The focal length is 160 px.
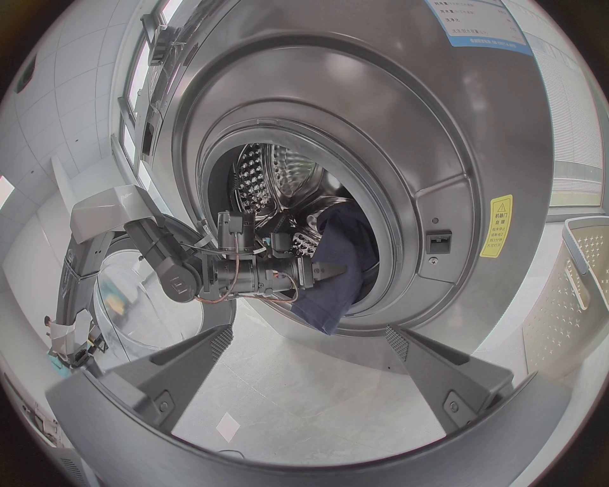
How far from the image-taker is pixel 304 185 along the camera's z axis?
483 millimetres

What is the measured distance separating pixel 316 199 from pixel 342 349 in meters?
0.434

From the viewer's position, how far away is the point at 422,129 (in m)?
0.077

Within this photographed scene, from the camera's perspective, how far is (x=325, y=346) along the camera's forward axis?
1.437 feet

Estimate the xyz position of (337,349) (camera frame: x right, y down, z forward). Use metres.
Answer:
(0.088, 0.294, 0.405)

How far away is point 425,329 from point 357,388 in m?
0.353

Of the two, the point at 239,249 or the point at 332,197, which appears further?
the point at 332,197

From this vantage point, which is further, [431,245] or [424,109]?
[431,245]

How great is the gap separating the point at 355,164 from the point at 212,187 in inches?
8.46

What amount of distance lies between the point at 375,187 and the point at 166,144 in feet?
1.053

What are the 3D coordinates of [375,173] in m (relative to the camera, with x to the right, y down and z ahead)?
(0.052, -0.053, 0.113)

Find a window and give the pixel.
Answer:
[573,159]

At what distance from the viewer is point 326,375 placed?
1.434 feet

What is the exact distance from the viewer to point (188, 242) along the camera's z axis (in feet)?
0.965

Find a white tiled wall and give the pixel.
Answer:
[63, 95]

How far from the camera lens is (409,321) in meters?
0.195

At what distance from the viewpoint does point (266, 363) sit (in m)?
0.551

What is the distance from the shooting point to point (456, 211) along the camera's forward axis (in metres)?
0.094

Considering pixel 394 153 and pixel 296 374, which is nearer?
pixel 394 153
